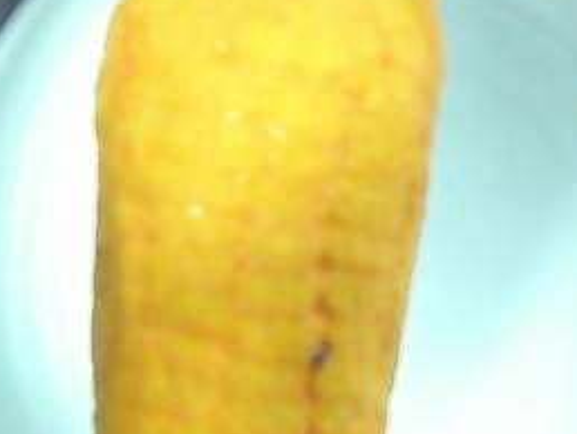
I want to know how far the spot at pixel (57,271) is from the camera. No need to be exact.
23 centimeters
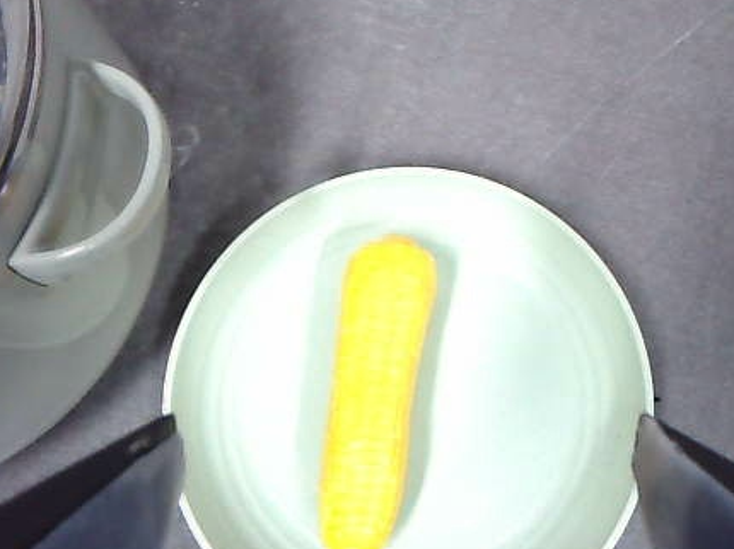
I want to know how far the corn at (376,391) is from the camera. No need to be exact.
30 centimeters
